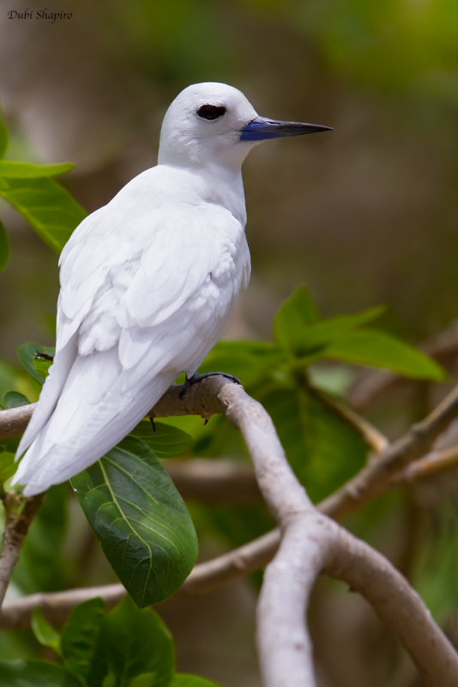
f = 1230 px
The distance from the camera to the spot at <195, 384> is 61.6 centimetres.
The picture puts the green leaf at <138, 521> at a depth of 58.5 centimetres.
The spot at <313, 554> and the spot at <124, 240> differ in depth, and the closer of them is the spot at <313, 554>.
